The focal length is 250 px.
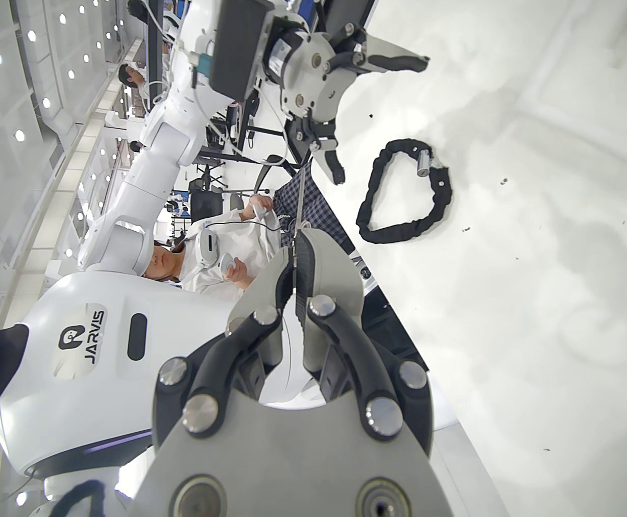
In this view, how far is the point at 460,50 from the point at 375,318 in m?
0.847

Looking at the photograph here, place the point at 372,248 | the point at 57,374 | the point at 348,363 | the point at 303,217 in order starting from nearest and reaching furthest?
the point at 348,363 < the point at 57,374 < the point at 372,248 < the point at 303,217

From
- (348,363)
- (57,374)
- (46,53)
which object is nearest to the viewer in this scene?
(348,363)

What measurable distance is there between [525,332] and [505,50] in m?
0.390

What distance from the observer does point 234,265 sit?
86.4cm

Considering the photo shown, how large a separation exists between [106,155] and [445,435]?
6652 mm

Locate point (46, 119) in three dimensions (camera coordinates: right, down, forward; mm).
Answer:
(-4535, -2346, 3429)

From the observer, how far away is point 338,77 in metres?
0.218

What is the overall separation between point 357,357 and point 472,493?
1498 mm

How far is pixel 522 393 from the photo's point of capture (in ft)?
1.077

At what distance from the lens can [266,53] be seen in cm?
23.2

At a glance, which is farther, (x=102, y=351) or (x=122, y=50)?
(x=122, y=50)

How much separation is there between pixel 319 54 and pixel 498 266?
1.166 ft

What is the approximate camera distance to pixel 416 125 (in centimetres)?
44.0

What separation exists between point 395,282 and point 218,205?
2535 millimetres

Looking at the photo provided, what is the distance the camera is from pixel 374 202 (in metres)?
0.546

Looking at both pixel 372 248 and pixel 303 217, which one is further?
pixel 303 217

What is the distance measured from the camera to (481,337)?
37.3cm

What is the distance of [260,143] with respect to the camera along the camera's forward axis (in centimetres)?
314.3

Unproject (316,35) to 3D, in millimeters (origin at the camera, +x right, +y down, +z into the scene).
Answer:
(3, -209, 208)

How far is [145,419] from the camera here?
280 mm

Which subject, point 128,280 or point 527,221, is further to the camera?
point 128,280

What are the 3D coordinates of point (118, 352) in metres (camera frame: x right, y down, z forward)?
(-0.249, 0.121, 0.292)
